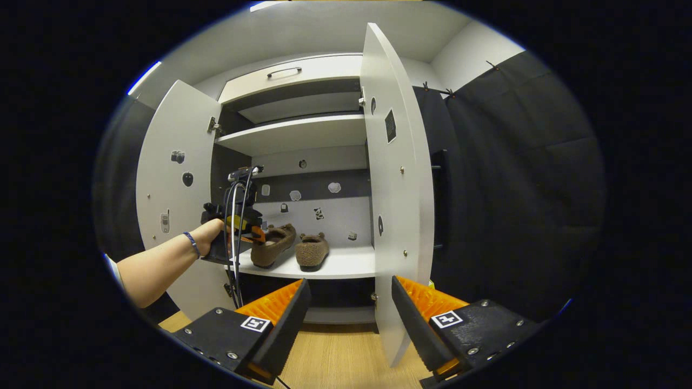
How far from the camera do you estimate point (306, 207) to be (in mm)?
705

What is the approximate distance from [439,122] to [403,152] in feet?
3.362

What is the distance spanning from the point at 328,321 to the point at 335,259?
0.822 ft

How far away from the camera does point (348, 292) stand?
589 mm

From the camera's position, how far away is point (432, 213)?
0.142 m

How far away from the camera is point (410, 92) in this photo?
14.0 cm

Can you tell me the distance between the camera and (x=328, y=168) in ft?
2.312

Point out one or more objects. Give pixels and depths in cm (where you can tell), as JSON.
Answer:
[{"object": "wooden floor", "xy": [335, 362]}, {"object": "shelf", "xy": [346, 265], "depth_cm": 48.0}, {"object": "held slipper", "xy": [273, 246], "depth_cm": 46.5}, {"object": "black cloth wall", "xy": [513, 189]}]

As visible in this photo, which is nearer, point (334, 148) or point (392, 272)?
point (392, 272)

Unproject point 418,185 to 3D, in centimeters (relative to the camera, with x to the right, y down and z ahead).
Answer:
(6.2, -1.4, 14.0)

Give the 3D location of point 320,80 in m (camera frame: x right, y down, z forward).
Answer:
(-0.085, -0.434, 0.430)

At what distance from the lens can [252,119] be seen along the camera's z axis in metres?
0.626

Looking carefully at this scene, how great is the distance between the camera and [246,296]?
50.3 cm

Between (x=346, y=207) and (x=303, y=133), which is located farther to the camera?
(x=346, y=207)

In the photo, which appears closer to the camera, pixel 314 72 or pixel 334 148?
pixel 314 72

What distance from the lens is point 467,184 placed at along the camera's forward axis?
2.854ft

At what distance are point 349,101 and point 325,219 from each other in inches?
22.02

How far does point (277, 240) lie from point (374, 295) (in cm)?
34.6
